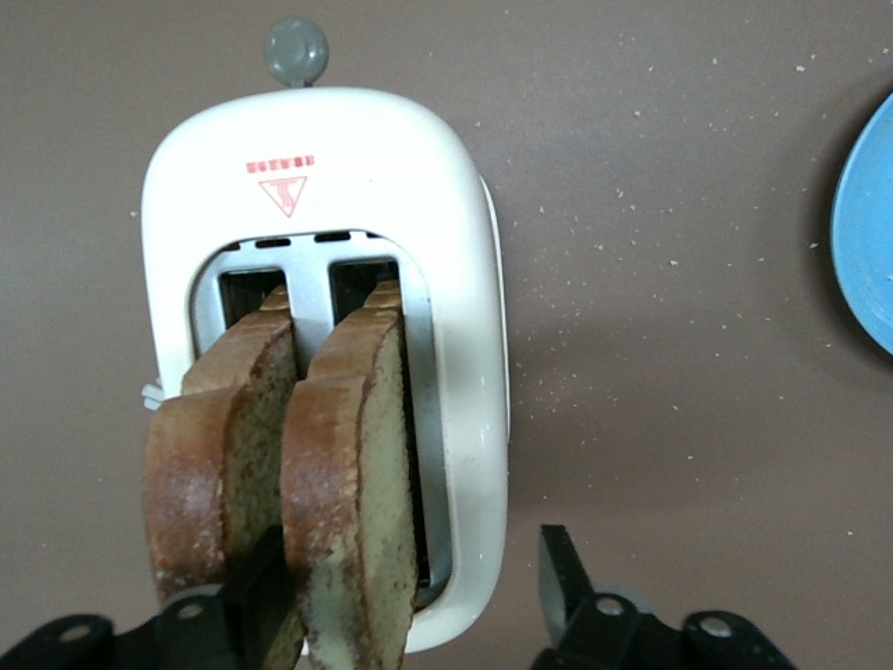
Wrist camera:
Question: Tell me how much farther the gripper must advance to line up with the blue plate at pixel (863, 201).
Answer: Approx. 6.2 in.

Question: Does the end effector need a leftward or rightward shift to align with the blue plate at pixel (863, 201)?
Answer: It's right for the blue plate at pixel (863, 201).

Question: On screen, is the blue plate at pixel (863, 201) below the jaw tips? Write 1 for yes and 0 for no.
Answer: 0.

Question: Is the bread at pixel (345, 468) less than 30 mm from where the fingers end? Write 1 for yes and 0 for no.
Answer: 0

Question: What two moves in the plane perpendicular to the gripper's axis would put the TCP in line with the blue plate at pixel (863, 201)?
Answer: The gripper should go 9.7 in right and 5.1 in up.

